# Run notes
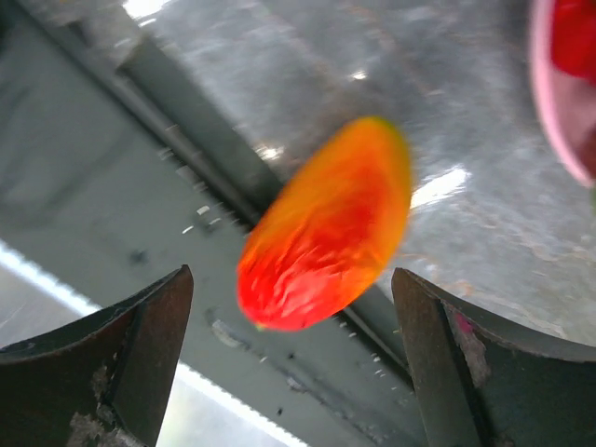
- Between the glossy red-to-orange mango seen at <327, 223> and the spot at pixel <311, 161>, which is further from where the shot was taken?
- the spot at pixel <311, 161>
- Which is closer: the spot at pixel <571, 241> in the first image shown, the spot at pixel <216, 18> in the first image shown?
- the spot at pixel <216, 18> in the first image shown
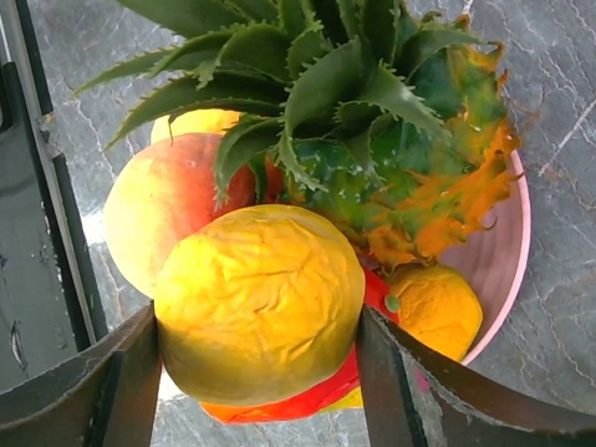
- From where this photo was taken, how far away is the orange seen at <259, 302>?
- 123 mm
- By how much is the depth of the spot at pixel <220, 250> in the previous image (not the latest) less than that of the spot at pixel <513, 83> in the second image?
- 55 mm
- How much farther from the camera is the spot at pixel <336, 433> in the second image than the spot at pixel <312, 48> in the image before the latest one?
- 151 mm
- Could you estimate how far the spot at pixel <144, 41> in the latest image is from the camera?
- 342 mm
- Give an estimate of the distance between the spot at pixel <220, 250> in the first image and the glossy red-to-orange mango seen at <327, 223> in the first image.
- 84 mm
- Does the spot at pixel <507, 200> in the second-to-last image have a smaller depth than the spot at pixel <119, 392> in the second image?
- no
